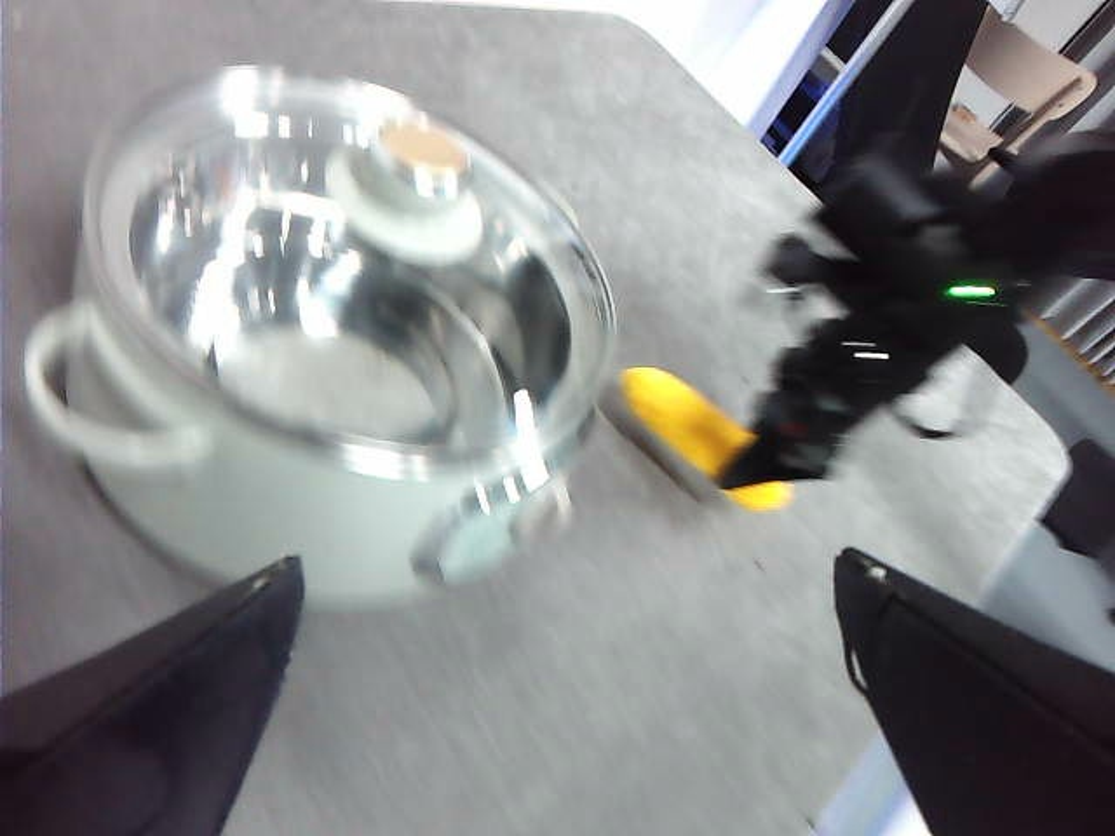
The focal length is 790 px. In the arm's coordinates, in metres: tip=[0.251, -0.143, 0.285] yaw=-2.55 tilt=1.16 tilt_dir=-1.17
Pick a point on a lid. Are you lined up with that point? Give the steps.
Lid: at (326, 256)
Going straight down, the gripper lands: below the image
Error right in the image ≈ -0.069 m
Error up in the image ≈ 0.314 m
Image right, in the arm's axes = (cos(yaw), sin(yaw)) = (cos(-2.55), sin(-2.55)) = (-0.830, -0.558)
Image up, in the arm's axes = (-sin(yaw), cos(yaw)) = (0.558, -0.830)
Move = error right × image right + error up × image up = -0.069 × (-0.830, -0.558) + 0.314 × (0.558, -0.830) = (0.232, -0.222) m
Goal = tip + move = (0.251, -0.143) + (0.232, -0.222) = (0.483, -0.365) m
Distance to move = √(0.232² + (-0.222)²) = 0.321 m
Lined up (within 0.02 m)? 0.321 ≥ 0.02, so no
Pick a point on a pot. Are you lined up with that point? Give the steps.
Pot: at (335, 331)
Going straight down, the gripper lands: below the image
Error right in the image ≈ -0.053 m
Error up in the image ≈ 0.308 m
Image right, in the arm's axes = (cos(yaw), sin(yaw)) = (cos(-2.55), sin(-2.55)) = (-0.830, -0.558)
Image up, in the arm's axes = (-sin(yaw), cos(yaw)) = (0.558, -0.830)
Move = error right × image right + error up × image up = -0.053 × (-0.830, -0.558) + 0.308 × (0.558, -0.830) = (0.216, -0.226) m
Goal = tip + move = (0.251, -0.143) + (0.216, -0.226) = (0.467, -0.369) m
Distance to move = √(0.216² + (-0.226)²) = 0.313 m
Lined up (within 0.02 m)? 0.313 ≥ 0.02, so no
